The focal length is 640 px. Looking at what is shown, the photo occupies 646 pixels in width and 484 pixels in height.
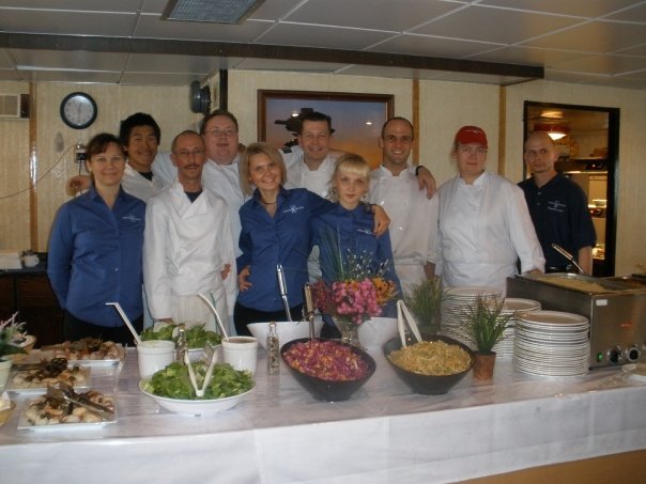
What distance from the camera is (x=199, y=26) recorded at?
354 centimetres

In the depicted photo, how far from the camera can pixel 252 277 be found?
2.94m

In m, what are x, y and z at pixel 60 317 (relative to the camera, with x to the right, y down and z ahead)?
(-1.96, 0.57, 4.75)

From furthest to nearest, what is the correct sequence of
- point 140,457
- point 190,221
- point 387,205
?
point 387,205 > point 190,221 > point 140,457

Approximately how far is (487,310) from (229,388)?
0.90 meters

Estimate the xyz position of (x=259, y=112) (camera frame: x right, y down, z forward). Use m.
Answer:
(-0.45, -0.93, 4.55)

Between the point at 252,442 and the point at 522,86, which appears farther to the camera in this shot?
the point at 522,86

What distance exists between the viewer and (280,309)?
2936mm

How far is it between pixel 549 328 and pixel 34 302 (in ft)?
12.7

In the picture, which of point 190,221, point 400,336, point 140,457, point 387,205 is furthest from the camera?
point 387,205

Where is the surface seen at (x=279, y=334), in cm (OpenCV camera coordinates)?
(-15, 33, 222)

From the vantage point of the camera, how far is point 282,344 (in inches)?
87.4

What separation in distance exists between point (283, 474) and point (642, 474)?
121 cm

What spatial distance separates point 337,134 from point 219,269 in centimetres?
217

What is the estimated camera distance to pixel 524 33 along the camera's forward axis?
146 inches

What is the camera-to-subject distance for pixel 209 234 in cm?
293

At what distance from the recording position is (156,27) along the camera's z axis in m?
3.59

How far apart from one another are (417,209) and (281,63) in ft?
4.86

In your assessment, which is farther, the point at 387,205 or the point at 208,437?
the point at 387,205

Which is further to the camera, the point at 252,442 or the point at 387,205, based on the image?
the point at 387,205

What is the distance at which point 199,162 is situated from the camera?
2.97 metres

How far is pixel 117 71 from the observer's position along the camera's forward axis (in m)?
4.88

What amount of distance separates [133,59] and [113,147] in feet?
5.64
